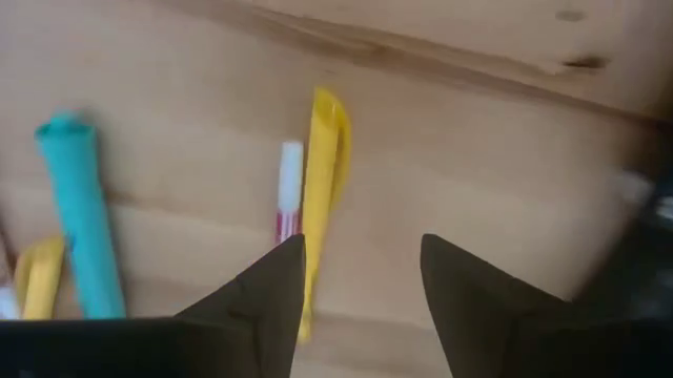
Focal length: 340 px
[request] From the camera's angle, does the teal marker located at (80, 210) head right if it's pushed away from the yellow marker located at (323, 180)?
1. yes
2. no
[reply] 2. no
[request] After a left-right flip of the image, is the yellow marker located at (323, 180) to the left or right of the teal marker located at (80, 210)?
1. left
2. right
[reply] 1. left
